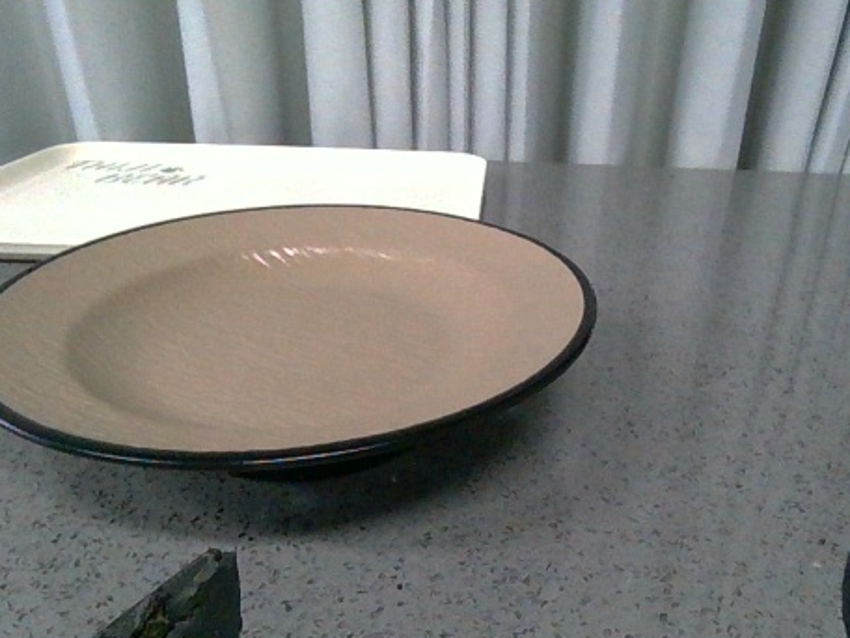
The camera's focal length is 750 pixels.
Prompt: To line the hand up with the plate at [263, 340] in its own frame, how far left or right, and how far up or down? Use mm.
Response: It's 93 mm to the left and 62 mm down in the gripper's frame.

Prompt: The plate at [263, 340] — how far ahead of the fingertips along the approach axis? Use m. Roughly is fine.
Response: 0.21 m forward.

